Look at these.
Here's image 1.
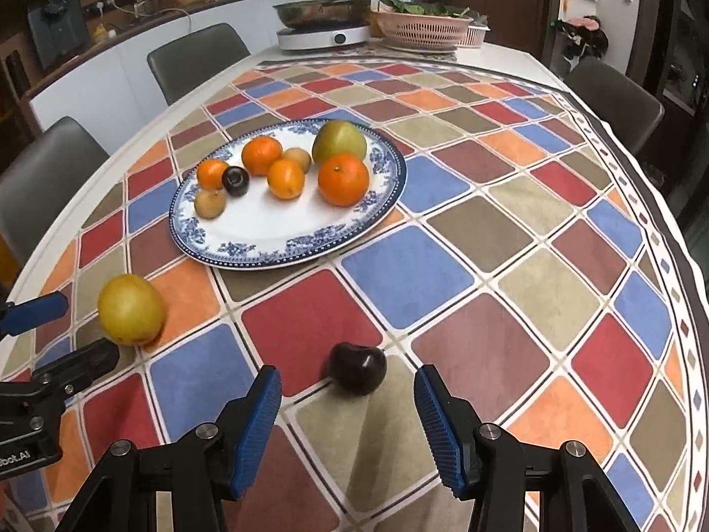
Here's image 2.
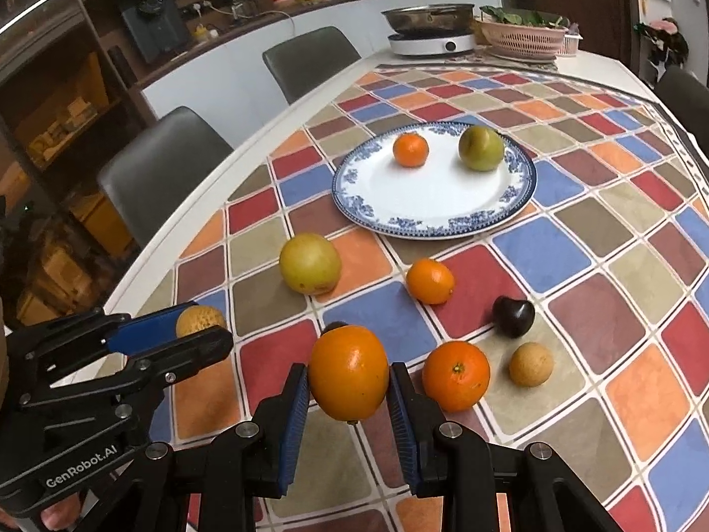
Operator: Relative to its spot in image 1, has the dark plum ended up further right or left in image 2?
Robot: right
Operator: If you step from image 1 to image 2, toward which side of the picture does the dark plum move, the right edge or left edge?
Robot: right edge
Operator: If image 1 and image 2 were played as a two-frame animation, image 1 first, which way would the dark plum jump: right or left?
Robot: right
